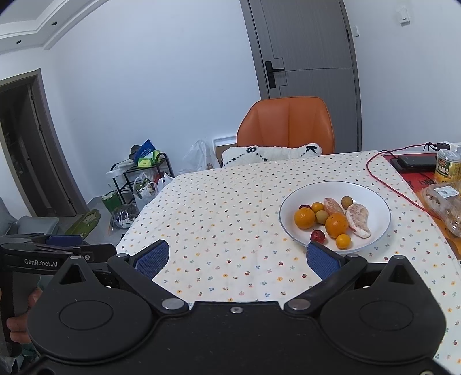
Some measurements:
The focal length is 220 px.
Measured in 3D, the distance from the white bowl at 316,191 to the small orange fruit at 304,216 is 9.5 centimetres.
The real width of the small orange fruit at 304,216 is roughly 3.9 centimetres.
